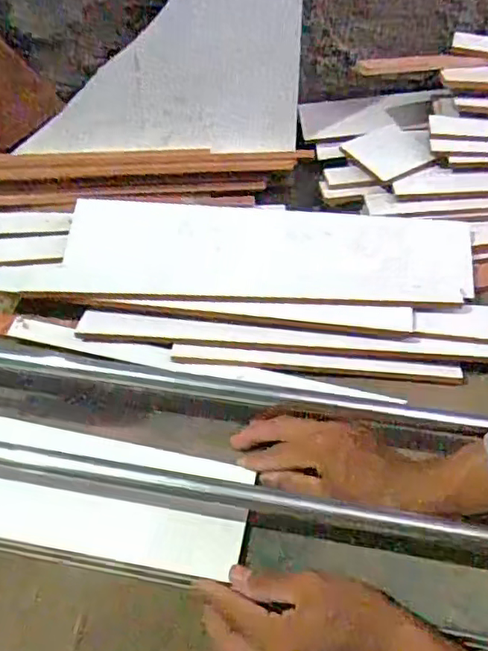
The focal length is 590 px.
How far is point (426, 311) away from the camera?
2.182 feet

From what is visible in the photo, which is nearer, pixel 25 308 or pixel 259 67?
pixel 25 308

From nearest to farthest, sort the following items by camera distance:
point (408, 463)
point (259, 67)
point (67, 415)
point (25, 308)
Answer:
point (408, 463) < point (67, 415) < point (25, 308) < point (259, 67)

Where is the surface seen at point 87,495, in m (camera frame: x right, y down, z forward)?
(-0.140, 0.151, 0.537)

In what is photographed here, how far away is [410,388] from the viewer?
2.108ft

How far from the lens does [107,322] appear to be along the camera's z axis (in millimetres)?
687

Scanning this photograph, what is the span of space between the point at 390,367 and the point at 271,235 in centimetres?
23.5

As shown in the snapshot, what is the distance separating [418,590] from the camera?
0.477 meters

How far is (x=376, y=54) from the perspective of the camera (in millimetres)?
840

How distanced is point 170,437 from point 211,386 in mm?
75

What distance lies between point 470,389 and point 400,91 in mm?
485

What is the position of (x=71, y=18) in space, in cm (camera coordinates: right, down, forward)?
(-21.6, -38.7, 73.7)

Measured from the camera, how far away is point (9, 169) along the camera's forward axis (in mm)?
799

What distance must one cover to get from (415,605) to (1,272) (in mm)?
605

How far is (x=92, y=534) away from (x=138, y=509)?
43mm

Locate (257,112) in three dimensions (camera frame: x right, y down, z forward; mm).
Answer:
(21, -324, 890)

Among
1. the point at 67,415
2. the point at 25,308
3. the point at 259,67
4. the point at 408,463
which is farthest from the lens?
the point at 259,67

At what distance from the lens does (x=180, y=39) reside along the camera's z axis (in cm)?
78.3

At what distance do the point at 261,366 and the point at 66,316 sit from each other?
0.866 ft

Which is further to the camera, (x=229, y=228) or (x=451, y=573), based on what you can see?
(x=229, y=228)

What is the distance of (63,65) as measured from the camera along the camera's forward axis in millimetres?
799

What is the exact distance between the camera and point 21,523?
52.7 centimetres
